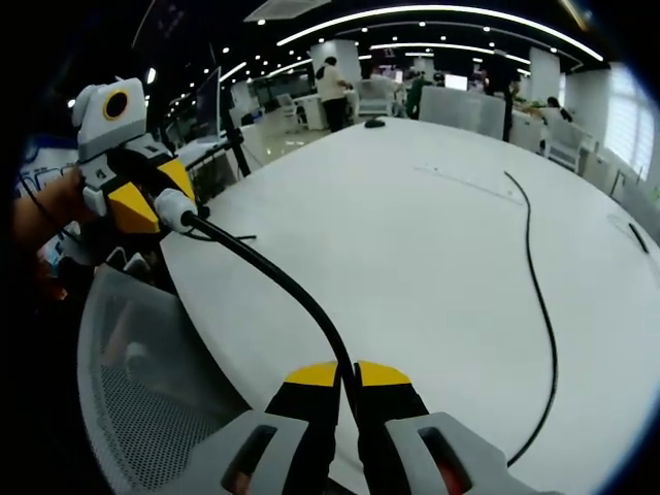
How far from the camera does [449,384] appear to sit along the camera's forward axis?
0.179 meters

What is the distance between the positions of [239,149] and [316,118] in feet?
12.397

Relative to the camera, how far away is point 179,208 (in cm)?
9.2

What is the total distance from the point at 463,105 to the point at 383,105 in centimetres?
212.1

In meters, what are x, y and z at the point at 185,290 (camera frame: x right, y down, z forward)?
(-0.282, 0.061, 0.325)

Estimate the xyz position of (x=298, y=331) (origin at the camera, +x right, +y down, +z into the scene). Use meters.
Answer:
(-0.049, 0.090, 0.251)

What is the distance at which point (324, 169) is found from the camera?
0.568 meters

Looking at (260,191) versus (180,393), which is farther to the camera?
(260,191)

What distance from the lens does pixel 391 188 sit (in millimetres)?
452

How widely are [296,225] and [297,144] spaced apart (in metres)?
3.625

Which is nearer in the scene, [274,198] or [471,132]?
[274,198]

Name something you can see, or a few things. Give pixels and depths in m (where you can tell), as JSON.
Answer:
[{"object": "mesh chair", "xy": [145, 403]}, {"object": "gland", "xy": [176, 211], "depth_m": 0.092}, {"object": "cable", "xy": [284, 278]}]

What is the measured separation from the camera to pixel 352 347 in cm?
23.0

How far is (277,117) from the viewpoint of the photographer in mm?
4418

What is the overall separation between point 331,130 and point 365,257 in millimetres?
3935

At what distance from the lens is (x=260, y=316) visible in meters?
0.273

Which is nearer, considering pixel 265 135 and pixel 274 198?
pixel 274 198

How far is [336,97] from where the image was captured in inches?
112.76
